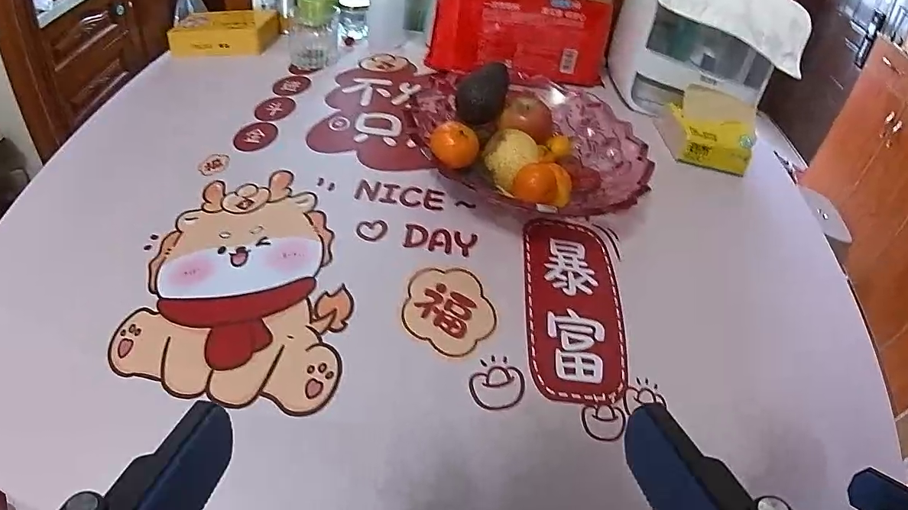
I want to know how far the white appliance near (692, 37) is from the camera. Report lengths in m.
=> Approximately 0.560 m.
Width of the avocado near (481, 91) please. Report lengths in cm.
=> Approximately 5.8 cm.
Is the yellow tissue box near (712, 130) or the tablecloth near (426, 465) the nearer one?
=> The tablecloth.
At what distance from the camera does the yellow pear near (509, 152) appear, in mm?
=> Approximately 447 mm.
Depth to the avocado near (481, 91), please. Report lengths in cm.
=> Approximately 49.6 cm.
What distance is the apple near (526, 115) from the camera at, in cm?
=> Approximately 50.7 cm.
